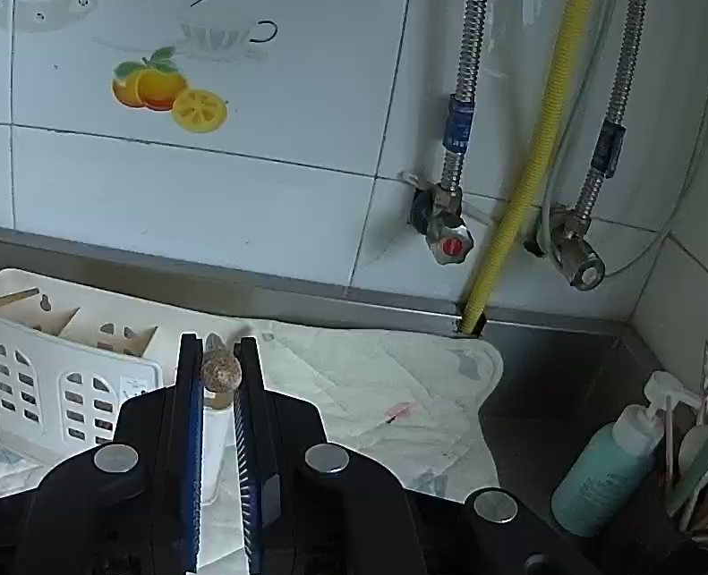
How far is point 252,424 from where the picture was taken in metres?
0.09 m
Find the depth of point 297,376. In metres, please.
0.52 m
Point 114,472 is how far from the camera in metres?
0.07 m
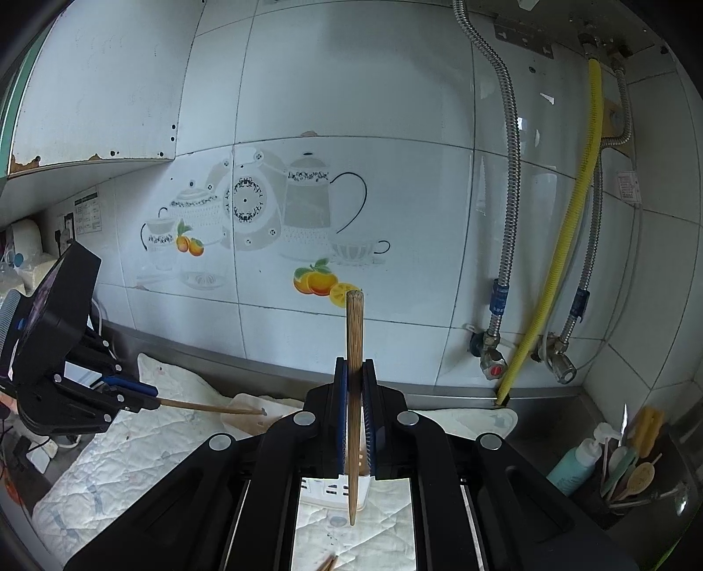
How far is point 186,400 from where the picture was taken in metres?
0.46 m
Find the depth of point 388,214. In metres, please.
0.33 m
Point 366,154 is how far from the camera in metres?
0.31 m
